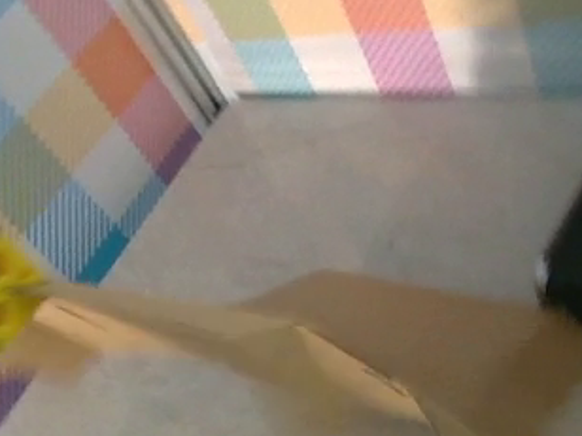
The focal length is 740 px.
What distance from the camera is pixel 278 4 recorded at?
779mm

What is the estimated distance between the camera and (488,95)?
731 mm

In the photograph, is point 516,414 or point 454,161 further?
point 454,161

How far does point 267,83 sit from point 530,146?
0.349 meters

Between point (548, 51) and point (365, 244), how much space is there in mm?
238

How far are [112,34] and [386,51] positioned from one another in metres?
0.319

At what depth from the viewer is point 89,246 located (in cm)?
85.3

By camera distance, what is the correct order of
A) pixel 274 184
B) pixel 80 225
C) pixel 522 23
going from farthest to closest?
pixel 80 225 > pixel 274 184 > pixel 522 23

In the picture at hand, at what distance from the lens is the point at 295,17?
78.2cm

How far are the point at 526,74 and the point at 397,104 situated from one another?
13.9 centimetres

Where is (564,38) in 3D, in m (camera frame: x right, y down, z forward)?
(0.237, -0.156, 0.642)

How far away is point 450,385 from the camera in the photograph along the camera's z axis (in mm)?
525

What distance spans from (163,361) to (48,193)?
0.249 metres

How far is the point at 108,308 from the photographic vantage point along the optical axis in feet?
0.943

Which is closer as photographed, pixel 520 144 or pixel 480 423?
pixel 480 423

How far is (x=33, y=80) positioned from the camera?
0.776 metres

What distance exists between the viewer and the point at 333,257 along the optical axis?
67.3 centimetres

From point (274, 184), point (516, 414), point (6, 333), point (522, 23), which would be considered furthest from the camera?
point (274, 184)

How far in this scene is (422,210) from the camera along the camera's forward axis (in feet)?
2.177

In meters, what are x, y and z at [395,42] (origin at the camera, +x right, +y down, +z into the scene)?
(0.105, -0.176, 0.741)

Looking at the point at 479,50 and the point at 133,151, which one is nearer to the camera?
the point at 479,50

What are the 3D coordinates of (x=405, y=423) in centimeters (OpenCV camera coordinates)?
(8.2, 14.7, 53.3)

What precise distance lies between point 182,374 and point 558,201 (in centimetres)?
35.3
